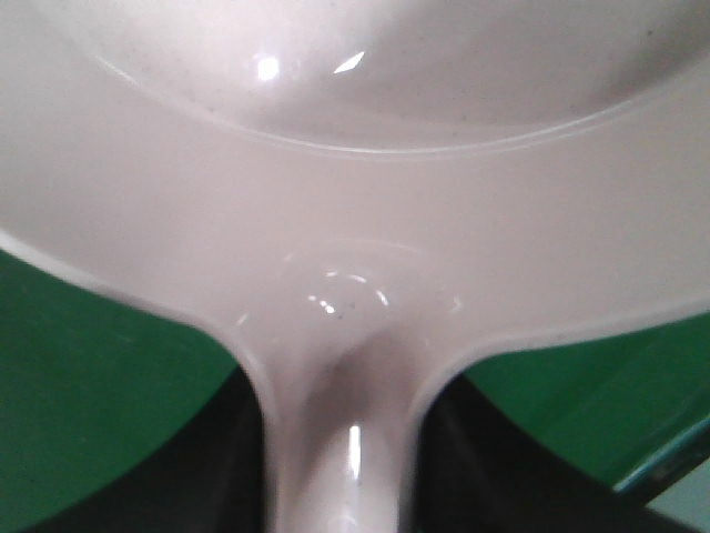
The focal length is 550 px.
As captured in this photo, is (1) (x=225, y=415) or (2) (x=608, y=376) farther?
(2) (x=608, y=376)

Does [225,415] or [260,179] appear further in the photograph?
[260,179]

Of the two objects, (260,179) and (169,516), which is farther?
(260,179)

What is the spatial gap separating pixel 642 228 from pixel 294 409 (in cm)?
7.0

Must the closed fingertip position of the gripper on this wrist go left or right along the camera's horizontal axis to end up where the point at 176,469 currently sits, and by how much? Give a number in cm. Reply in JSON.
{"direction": "left", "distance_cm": 2.2}

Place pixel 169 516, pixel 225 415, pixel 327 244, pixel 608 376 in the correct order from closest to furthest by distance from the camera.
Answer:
pixel 169 516 → pixel 225 415 → pixel 327 244 → pixel 608 376

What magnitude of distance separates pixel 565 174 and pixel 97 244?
0.301ft

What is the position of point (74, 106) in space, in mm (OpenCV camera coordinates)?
(-53, -27, 110)

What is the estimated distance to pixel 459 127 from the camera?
0.394ft

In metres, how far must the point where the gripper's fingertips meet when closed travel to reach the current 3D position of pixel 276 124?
0.061

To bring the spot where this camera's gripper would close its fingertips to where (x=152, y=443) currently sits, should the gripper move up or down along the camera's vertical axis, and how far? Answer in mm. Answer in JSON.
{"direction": "down", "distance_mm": 46}

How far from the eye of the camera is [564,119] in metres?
0.117

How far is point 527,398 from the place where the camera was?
180 mm

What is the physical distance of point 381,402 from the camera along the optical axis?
0.096 meters

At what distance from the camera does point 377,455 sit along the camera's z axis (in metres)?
0.094

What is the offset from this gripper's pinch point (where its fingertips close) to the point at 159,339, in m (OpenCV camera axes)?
(-0.062, 0.003, 0.067)

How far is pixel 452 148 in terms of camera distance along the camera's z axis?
12.4 cm

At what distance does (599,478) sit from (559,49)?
0.466ft

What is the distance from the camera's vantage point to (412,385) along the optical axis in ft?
0.318

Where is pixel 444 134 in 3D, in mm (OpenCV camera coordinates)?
(23, -24, 122)

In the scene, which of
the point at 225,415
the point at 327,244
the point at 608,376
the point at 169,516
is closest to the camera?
the point at 169,516

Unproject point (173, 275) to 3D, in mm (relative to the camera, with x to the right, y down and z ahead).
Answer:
(-31, 6, 103)

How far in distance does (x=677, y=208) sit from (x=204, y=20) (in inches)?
3.84

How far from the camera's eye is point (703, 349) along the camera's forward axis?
0.164 meters

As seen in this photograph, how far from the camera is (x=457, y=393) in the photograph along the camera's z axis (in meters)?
0.093

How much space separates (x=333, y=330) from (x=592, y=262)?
0.160 feet
